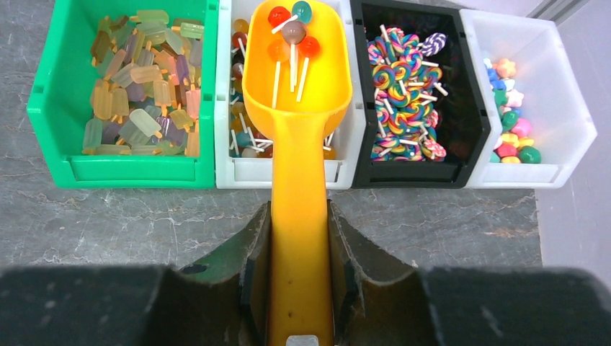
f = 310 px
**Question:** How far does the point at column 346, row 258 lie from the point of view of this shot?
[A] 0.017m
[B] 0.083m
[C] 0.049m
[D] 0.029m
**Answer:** B

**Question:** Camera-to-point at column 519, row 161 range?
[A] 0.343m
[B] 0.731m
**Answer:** A

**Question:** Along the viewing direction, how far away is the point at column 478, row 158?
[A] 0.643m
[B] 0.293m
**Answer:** B

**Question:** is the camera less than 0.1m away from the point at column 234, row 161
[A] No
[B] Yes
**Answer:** A

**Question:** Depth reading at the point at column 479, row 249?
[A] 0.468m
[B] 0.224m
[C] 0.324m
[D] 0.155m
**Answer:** C

